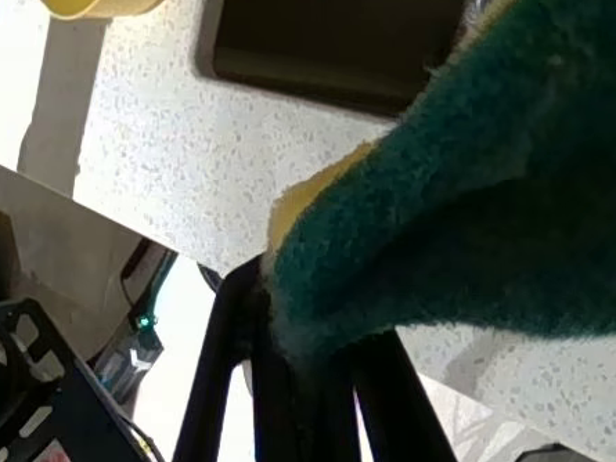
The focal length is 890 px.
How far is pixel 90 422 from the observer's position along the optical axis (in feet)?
2.00

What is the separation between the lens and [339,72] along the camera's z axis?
1.990 ft

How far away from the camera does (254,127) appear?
479 millimetres

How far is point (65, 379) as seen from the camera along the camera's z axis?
642 millimetres

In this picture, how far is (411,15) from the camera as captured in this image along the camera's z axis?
636 mm

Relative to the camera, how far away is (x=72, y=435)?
0.61 m

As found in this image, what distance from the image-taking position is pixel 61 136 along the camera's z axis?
0.62 meters

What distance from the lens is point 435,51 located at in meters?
0.66

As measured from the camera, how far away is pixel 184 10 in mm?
531
